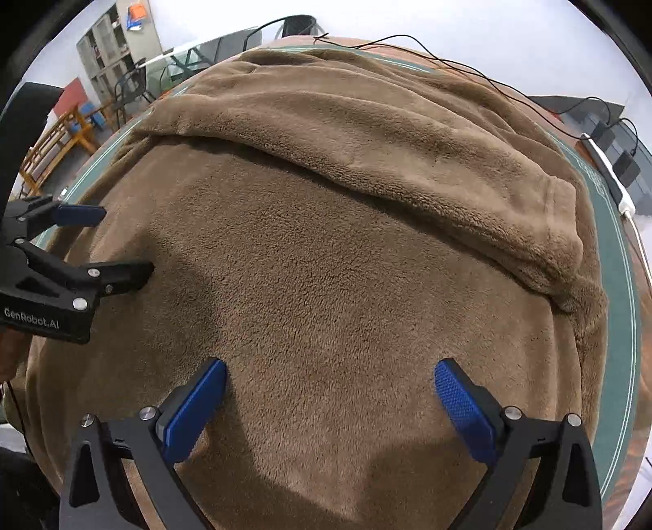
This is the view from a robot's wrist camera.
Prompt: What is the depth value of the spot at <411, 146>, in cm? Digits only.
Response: 15.0

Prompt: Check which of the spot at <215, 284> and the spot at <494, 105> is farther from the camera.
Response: spot at <494, 105>

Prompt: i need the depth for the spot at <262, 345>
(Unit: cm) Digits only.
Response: 11.3

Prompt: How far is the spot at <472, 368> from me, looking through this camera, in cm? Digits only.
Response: 10.7

